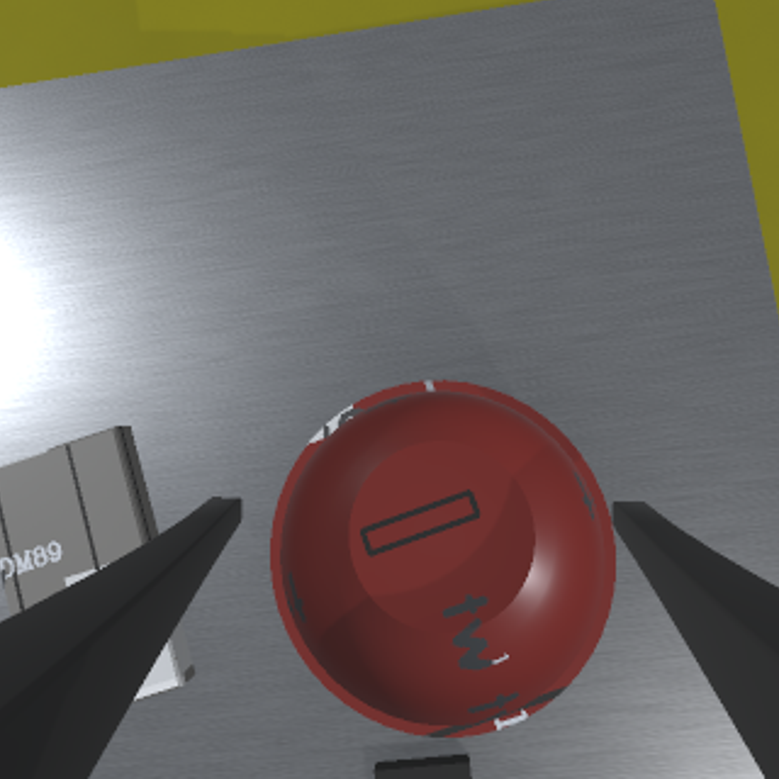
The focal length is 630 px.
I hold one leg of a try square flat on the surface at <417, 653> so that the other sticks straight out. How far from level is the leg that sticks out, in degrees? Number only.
49
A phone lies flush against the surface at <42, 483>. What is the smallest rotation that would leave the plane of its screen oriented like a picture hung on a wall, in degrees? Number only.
90
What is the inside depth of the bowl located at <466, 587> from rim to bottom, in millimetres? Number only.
24
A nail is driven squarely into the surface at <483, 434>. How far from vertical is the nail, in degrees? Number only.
40
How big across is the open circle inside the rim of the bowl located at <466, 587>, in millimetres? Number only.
79
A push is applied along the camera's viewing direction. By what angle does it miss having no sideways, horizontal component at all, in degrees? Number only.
6
